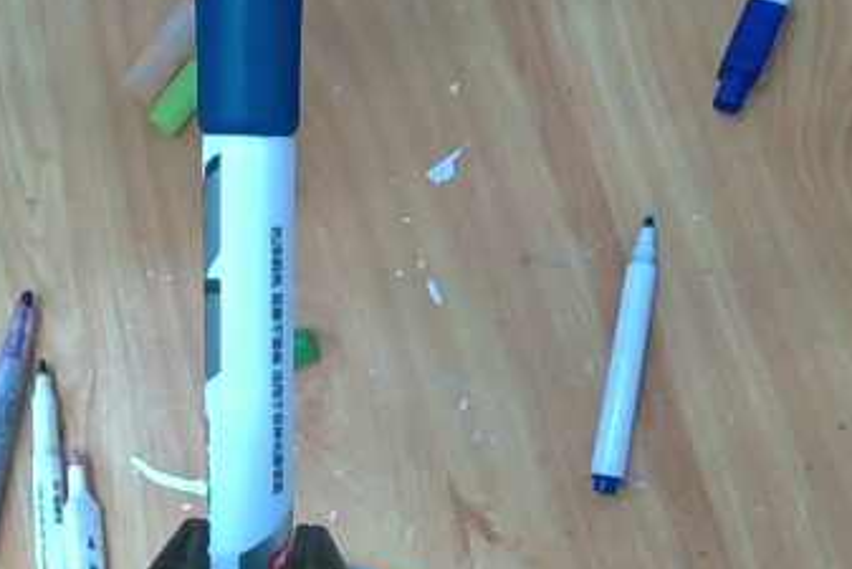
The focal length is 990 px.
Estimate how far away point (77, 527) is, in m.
0.328
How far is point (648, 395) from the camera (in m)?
0.302
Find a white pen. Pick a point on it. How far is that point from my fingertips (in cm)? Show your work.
Where the fingertips would meet: pixel (258, 553), depth: about 14.9 cm
White pen: pixel (608, 466), depth: about 29.4 cm
Forward = object depth - fingertip depth = 29.4 - 14.9 = 14.5 cm
Right of the fingertips: about 9.8 cm
Down from the fingertips: about -0.7 cm
Total distance = sqrt(forward^2 + right^2 + down^2) = sqrt(14.5^2 + 9.8^2 + (-0.7)^2) = 17.5 cm
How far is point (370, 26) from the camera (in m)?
0.340
